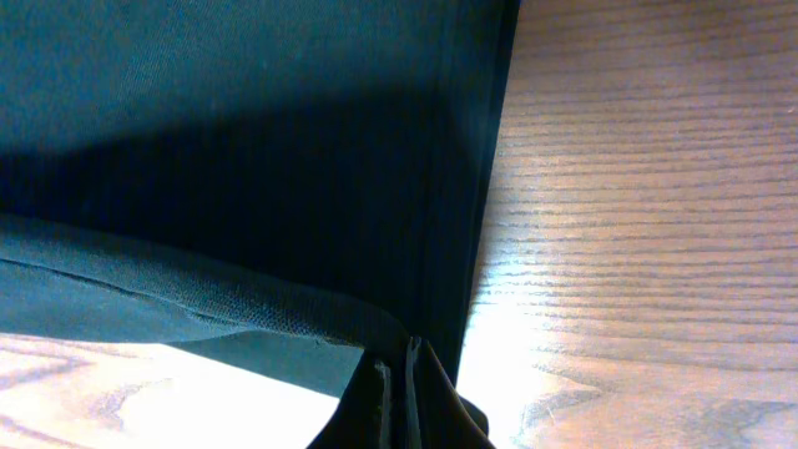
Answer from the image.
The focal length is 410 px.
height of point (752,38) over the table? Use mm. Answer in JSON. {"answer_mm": 0}
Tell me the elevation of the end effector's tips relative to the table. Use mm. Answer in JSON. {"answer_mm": 82}
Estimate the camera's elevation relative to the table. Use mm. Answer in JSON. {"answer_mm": 157}
